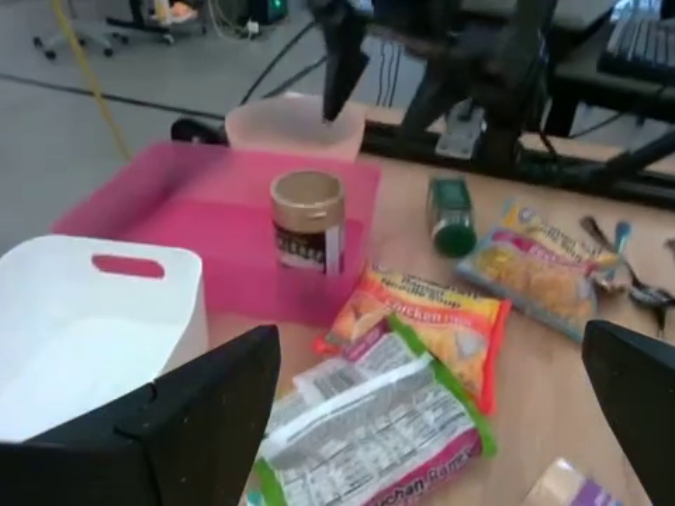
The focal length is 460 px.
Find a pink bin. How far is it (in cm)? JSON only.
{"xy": [183, 198], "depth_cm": 52.2}
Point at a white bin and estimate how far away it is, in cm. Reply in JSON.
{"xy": [78, 321], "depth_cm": 36.5}
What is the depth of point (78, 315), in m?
0.36
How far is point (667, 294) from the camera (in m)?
0.44
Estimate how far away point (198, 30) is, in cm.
396.2
